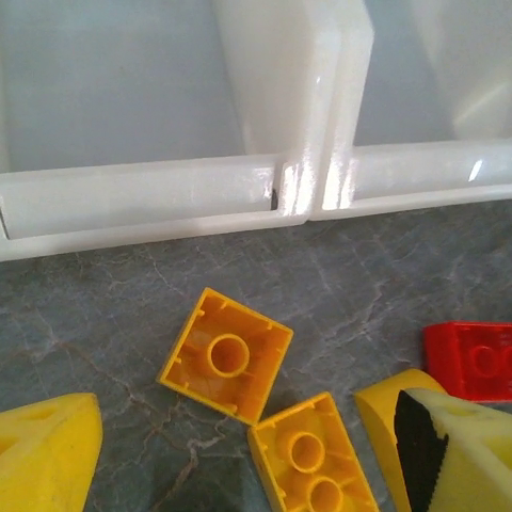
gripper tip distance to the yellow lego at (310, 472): 3in
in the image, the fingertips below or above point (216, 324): below
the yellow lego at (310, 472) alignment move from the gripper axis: right: 1in, down: 2in
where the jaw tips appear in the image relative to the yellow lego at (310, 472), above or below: above
